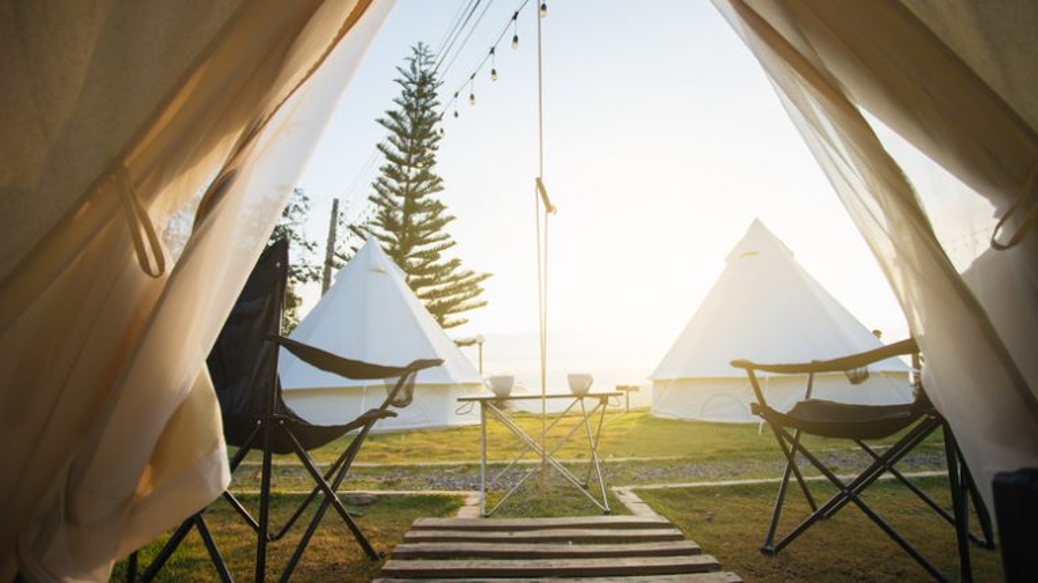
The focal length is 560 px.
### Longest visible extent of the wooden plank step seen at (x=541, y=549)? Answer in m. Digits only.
0.841

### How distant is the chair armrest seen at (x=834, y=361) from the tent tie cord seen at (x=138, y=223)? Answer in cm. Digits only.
182.2

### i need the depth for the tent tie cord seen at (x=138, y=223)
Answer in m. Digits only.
1.082

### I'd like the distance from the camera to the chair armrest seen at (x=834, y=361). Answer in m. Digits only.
1.679

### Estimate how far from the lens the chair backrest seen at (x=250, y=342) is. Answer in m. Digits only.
1.603

